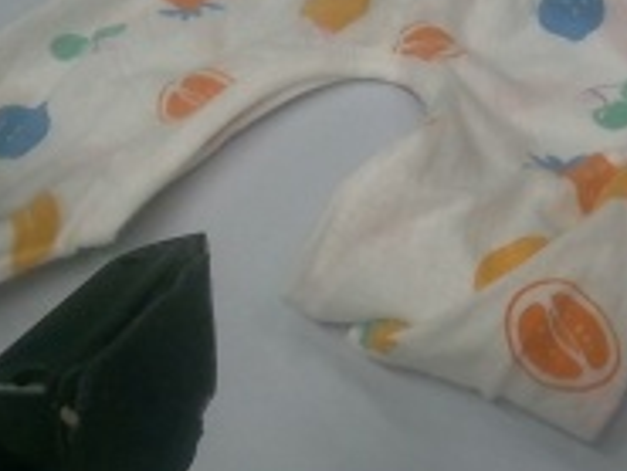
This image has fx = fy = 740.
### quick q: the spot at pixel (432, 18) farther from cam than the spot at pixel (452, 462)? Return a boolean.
true

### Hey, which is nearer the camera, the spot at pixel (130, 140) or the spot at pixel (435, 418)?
the spot at pixel (435, 418)

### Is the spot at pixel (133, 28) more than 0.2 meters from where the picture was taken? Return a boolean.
true

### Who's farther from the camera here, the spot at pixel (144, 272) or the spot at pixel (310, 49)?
the spot at pixel (310, 49)

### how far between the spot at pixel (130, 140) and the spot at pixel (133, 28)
0.071 meters

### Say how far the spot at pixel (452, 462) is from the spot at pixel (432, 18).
0.170 meters

